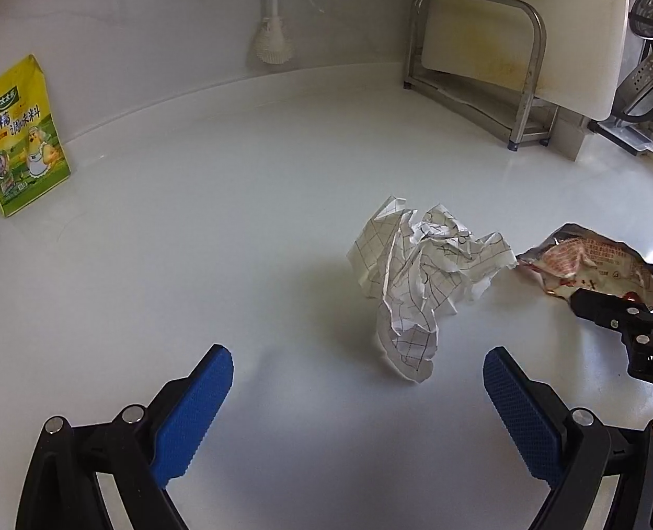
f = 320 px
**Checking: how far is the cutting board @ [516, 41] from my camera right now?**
227 millimeters

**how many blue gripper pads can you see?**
there are two blue pads.

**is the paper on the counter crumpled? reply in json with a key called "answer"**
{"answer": "yes"}

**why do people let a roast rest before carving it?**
resting helps the meat hold on to its juices when it's cut.

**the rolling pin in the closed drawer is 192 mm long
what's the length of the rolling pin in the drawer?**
the rolling pin is 192 mm long.

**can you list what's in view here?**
there's a crumpled sheet of lined paper, a yellow and green packet, a shiny reddish packet, a cutting board in a metal rack, some utensils, a white plug-like thing by the wall and black gripper parts with blue pads.

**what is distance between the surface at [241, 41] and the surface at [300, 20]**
79 millimeters

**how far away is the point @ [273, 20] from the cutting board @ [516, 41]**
279 millimeters

